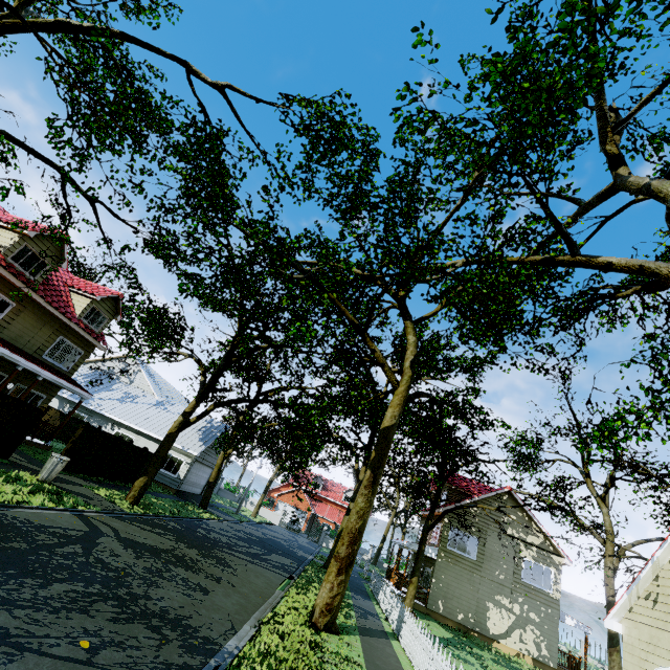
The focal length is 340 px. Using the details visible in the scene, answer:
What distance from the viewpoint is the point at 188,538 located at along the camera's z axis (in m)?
14.2

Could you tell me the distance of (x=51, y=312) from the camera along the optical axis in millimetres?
17453

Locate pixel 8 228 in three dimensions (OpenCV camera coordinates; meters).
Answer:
(-15.23, -4.96, 15.64)

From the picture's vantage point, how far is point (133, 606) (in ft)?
21.2

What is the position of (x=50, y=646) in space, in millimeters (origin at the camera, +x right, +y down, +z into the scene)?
(-3778, 4140, 4453)

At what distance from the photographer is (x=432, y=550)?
917 inches

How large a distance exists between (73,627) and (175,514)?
15.4m

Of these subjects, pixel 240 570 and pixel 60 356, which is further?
pixel 60 356

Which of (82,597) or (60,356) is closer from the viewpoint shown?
(82,597)

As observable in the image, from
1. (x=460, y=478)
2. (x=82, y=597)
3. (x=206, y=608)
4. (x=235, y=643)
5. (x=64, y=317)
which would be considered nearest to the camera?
(x=82, y=597)

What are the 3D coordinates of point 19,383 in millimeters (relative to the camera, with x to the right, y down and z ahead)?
(-16341, 2520, 17344)

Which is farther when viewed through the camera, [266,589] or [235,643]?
[266,589]

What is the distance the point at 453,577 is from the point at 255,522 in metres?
21.0

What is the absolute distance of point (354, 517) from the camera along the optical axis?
11.2m

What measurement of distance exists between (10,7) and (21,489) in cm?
1433

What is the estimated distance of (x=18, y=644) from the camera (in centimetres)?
423

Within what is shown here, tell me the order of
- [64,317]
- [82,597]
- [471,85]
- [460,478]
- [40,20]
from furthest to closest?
[460,478]
[471,85]
[64,317]
[40,20]
[82,597]

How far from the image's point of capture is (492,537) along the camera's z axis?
77.5ft

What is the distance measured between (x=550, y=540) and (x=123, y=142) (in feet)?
108

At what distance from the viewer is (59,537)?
26.8 feet

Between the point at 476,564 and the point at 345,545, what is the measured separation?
57.9 ft

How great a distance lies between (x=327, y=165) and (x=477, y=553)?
2623 cm

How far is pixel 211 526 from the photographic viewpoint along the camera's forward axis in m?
20.2
